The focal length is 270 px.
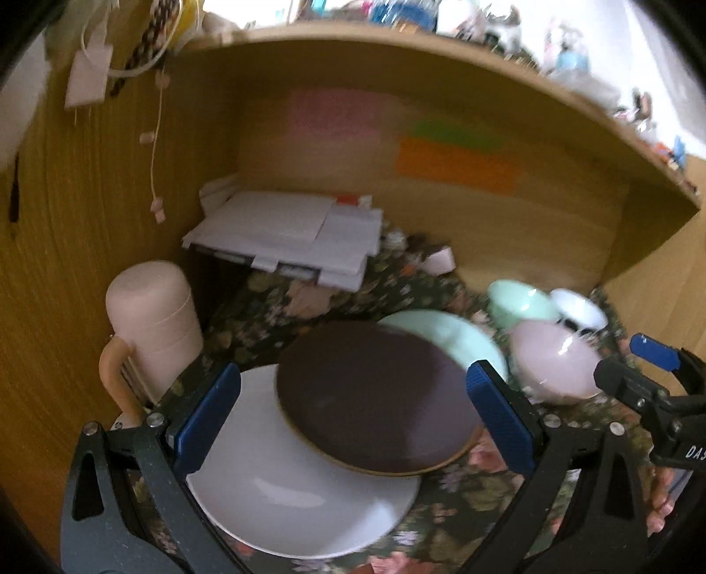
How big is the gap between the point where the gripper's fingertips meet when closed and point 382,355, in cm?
17.3

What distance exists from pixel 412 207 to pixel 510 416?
1.273 ft

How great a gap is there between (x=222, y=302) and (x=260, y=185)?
21.0 centimetres

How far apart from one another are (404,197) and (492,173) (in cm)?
15.7

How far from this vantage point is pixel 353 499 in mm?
162

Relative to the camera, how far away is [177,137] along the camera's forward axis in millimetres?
219

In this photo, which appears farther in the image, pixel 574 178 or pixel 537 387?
pixel 574 178

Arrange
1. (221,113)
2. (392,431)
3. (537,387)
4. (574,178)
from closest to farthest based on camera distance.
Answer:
(392,431)
(537,387)
(221,113)
(574,178)

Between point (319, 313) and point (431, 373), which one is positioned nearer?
point (431, 373)

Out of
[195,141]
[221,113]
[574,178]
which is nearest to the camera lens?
[195,141]

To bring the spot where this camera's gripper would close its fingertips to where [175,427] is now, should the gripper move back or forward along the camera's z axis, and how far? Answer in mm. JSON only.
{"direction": "back", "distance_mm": 71}

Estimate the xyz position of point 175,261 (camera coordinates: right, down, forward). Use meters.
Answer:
(-0.198, -0.026, 0.256)

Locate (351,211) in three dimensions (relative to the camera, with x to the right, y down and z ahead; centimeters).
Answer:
(-0.2, -9.1, 32.9)

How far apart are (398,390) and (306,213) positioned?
0.740ft

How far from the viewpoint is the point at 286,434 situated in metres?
0.212

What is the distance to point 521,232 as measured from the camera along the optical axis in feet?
1.374

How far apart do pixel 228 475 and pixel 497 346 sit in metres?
0.373

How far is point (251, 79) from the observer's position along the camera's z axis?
290 mm

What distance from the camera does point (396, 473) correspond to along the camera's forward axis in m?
0.152

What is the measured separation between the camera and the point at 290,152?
38.0 centimetres

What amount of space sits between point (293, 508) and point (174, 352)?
0.153 m

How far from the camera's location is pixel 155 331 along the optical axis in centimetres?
16.0

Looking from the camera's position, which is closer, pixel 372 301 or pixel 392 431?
pixel 392 431

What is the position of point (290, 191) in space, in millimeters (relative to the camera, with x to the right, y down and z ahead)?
(-101, -151, 411)

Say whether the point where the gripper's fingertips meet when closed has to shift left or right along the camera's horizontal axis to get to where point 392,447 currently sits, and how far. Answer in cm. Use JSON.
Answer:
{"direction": "right", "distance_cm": 3.3}

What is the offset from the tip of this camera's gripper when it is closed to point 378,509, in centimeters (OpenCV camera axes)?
(2.0, 13.5, 2.1)

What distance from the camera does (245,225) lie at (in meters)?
0.286
